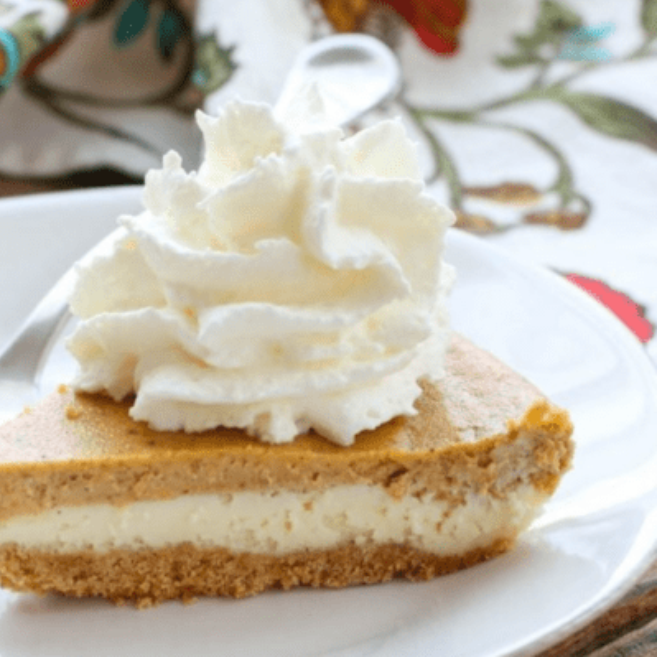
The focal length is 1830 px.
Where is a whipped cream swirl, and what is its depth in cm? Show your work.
Position in the image: (272, 284)
Edges: (74, 356), (450, 218)
Size in pixels = sqrt((450 - 74)^2 + (356 - 218)^2) = 401 px
True size: about 6.9 cm
Depth = focal length * true size / size in pixels = 1830 * 6.9 / 401 = 31.5 cm
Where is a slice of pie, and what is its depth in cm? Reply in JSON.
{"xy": [257, 494], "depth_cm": 31.7}
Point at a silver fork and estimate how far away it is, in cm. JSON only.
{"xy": [33, 341], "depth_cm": 36.9}
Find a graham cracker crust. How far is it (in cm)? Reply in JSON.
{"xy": [213, 572], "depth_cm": 32.0}
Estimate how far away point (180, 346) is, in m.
0.321
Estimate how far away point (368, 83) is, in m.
0.415
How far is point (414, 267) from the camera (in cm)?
32.1
